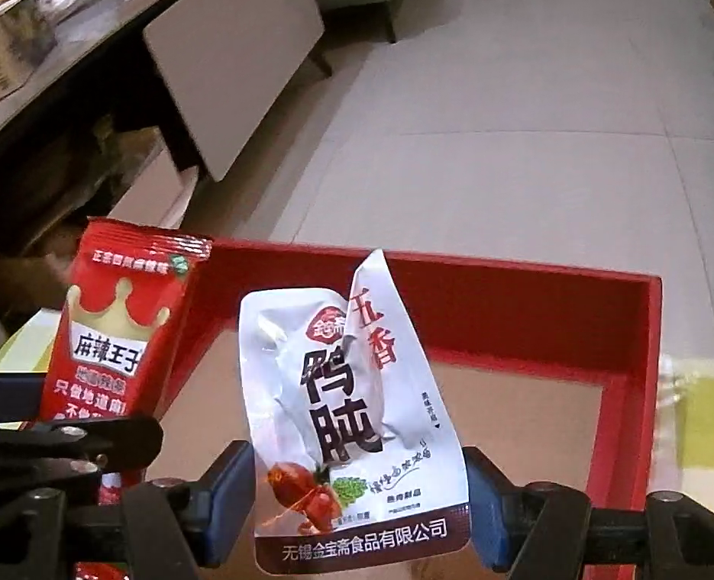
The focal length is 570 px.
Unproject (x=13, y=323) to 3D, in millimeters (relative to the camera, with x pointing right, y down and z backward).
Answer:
(-443, 38, -636)

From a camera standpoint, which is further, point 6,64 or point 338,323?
point 6,64

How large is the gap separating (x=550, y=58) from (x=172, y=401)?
1.093 meters

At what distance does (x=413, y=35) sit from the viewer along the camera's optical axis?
134.0 cm

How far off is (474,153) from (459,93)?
228 mm

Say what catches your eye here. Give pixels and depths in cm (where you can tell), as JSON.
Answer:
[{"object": "cluttered low cabinet", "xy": [82, 29], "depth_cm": 67.4}, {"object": "white duck-gizzard packet", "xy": [347, 406], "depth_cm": 13.6}, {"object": "box", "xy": [638, 375]}]

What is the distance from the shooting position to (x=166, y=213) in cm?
74.3

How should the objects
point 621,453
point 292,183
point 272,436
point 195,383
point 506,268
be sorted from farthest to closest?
point 292,183, point 195,383, point 506,268, point 621,453, point 272,436

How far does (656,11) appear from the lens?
1.209 meters

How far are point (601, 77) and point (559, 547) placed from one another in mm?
1140

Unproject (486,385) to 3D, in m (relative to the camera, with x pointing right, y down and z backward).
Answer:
(0.068, 0.049, -0.290)

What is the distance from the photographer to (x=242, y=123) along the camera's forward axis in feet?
2.927

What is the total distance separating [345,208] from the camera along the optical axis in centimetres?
89.0

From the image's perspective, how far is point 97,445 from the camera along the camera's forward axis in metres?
0.148

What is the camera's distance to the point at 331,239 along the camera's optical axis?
84.6 cm

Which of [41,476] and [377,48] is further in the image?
[377,48]

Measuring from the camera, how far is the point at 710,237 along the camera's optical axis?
0.664 metres

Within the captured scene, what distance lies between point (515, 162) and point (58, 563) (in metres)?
0.894
